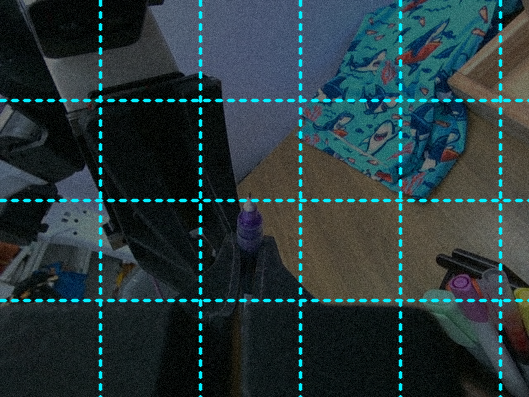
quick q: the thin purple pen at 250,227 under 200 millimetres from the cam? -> Yep.
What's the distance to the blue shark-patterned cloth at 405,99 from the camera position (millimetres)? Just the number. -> 512
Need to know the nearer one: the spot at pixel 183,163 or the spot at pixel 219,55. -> spot at pixel 183,163
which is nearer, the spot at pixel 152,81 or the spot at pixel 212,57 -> spot at pixel 152,81
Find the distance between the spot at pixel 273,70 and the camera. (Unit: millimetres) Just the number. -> 672
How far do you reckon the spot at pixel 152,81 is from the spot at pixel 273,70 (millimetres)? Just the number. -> 560
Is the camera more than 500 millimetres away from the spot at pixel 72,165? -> Nope.
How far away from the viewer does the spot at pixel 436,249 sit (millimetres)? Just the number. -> 381
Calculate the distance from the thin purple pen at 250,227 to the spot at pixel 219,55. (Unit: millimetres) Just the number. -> 601
